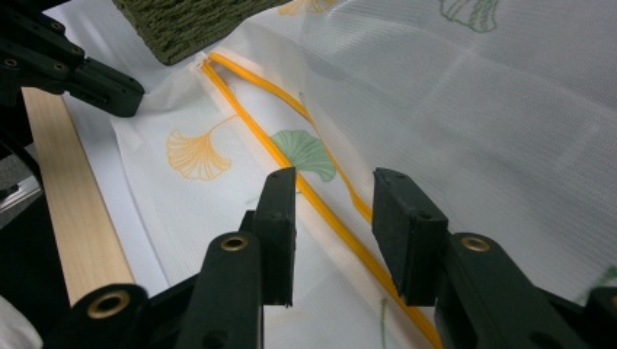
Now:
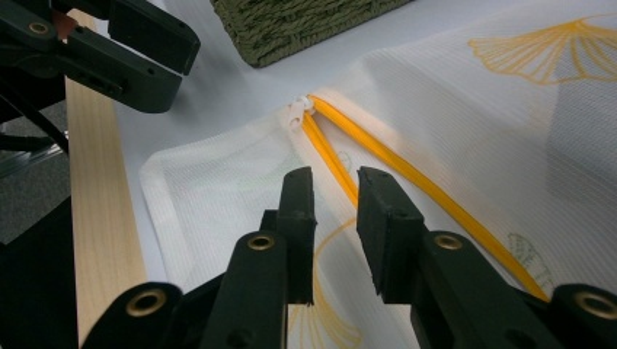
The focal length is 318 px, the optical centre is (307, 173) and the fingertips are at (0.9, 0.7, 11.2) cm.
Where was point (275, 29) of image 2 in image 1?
[176, 37]
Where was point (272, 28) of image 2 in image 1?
[174, 36]
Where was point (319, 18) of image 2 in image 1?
[205, 27]
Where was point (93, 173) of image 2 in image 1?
[61, 167]
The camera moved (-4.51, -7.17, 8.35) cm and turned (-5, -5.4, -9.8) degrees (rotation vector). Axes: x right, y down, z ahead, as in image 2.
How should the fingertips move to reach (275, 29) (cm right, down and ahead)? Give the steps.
Match in image 1: (176, 37)
Lens distortion: small
Without the rotation = (176, 37) rotated by (5, 5.4, 9.8) degrees = (232, -11)
Disparity in x = 232 − 275 = -43 px
Pixels from centre = 232 − 307 = -75 px
Depth = (focal length × move right − pixels from centre × move ahead) ÷ disparity = (318 × (-4.51) − (-75) × 8.35) ÷ (-43) = (-1434.18 − (-626.25)) ÷ (-43) = -807.93 ÷ (-43) = 18.8 cm
Right of the camera = (x − centre x) × depth ÷ focal length = (275 − 307) × 18.8 ÷ 318 = -1.9 cm
Down from the camera = (y − centre y) × depth ÷ focal length = (29 − 173) × 18.8 ÷ 318 = -8.5 cm
From the fingertips = (right, down, depth) − fingertips = (-1.9, -8.5, 18.8) − (0.9, 0.7, 11.2) = (-2.8, -9.2, 7.6) cm
Between the fingers? no
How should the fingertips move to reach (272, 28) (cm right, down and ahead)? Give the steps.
Match in image 1: (174, 36)
Lens distortion: small
Without the rotation = (174, 36) rotated by (5, 5.4, 9.8) degrees = (230, -12)
Disparity in x = 230 − 272 = -42 px
Pixels from centre = 230 − 307 = -77 px
Depth = (focal length × move right − pixels from centre × move ahead) ÷ disparity = (318 × (-4.51) − (-77) × 8.35) ÷ (-42) = (-1434.18 − (-642.95)) ÷ (-42) = -791.23 ÷ (-42) = 18.8 cm
Right of the camera = (x − centre x) × depth ÷ focal length = (272 − 307) × 18.8 ÷ 318 = -2.1 cm
Down from the camera = (y − centre y) × depth ÷ focal length = (28 − 173) × 18.8 ÷ 318 = -8.6 cm
From the fingertips = (right, down, depth) − fingertips = (-2.1, -8.6, 18.8) − (0.9, 0.7, 11.2) = (-3.0, -9.3, 7.6) cm
Between the fingers? no
